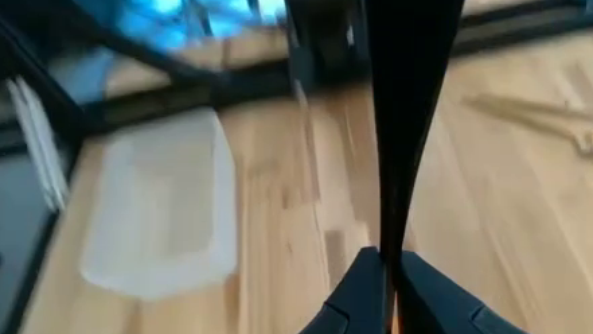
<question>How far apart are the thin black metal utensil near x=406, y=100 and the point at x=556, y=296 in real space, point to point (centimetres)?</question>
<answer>~34.9 cm</answer>
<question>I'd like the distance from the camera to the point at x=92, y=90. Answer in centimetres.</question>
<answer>The depth is 66.7 cm.</answer>
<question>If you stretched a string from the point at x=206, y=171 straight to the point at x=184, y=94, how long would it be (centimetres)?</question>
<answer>About 14.4 cm apart.</answer>
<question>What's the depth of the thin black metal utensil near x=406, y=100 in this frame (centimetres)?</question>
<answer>It's about 7.6 cm away.</answer>
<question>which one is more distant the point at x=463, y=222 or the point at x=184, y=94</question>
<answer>The farther one is the point at x=184, y=94.</answer>
